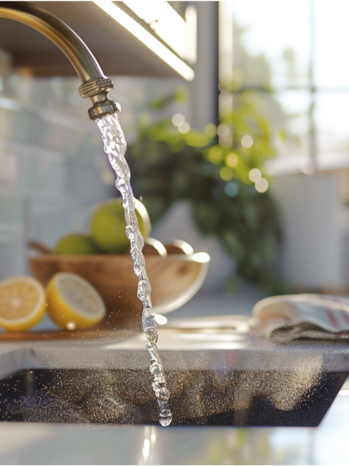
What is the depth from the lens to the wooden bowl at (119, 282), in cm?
122.4
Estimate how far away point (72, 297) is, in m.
1.137
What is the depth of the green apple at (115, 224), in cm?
128.0
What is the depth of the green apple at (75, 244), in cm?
127.3
